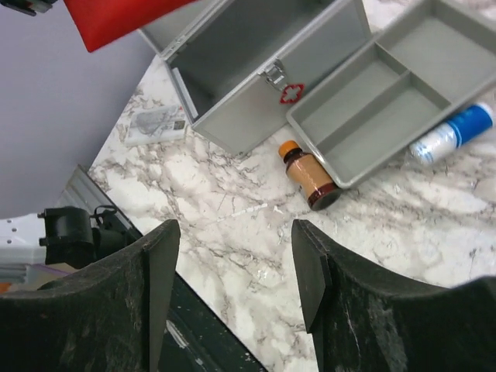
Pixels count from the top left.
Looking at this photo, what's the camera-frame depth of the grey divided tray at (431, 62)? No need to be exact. It's roughly 15 inches from the lens.
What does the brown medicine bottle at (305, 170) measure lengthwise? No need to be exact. Roughly 4 inches.
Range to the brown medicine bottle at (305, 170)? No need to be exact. Depth: 15 inches.
